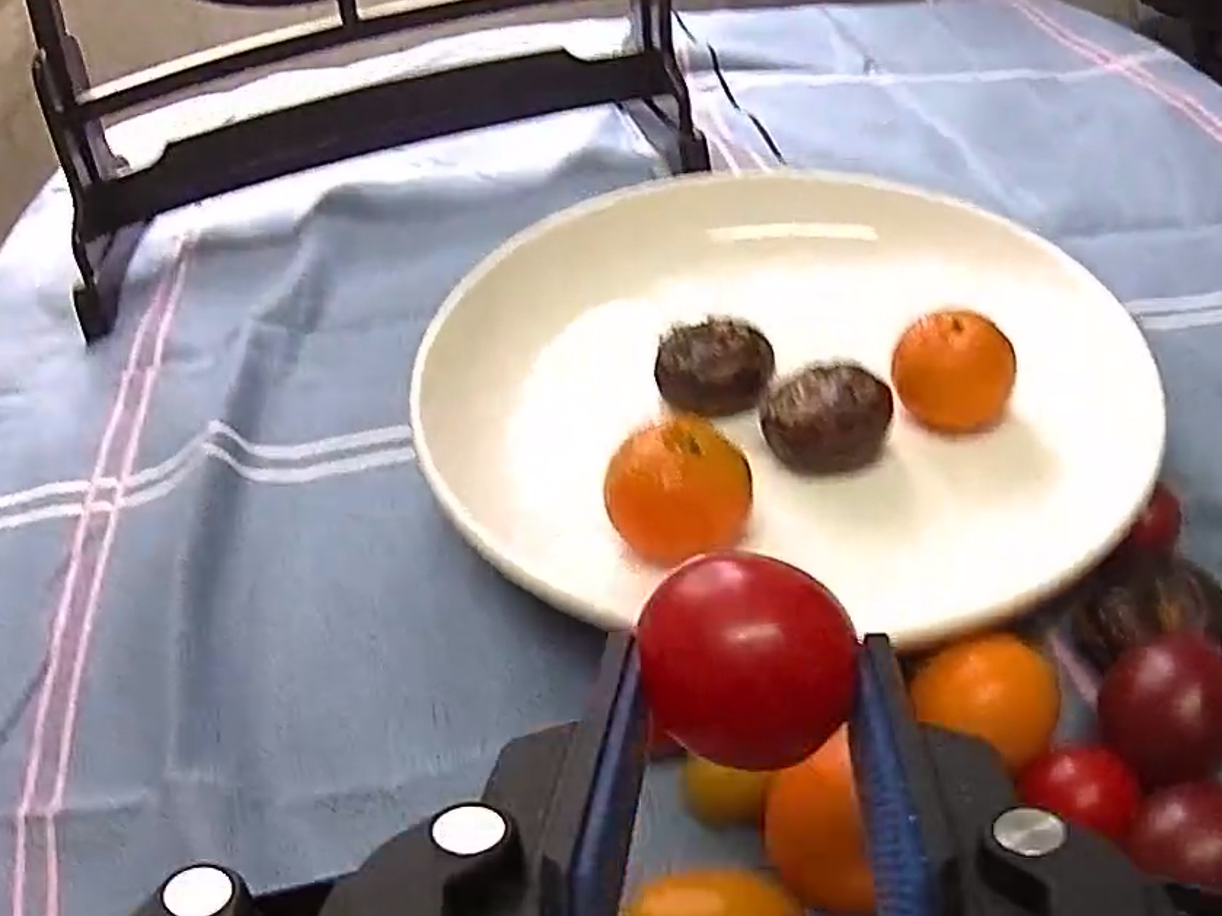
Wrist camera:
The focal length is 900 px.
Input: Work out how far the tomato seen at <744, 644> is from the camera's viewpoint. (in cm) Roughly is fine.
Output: 11 cm
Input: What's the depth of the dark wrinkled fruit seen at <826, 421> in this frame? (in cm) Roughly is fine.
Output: 28 cm
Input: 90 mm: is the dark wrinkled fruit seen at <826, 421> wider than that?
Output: no
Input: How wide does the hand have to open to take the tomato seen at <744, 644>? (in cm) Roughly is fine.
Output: 3 cm
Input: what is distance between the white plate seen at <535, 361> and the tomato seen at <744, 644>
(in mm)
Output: 243 mm
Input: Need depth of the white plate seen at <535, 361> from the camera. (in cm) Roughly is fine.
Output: 33 cm
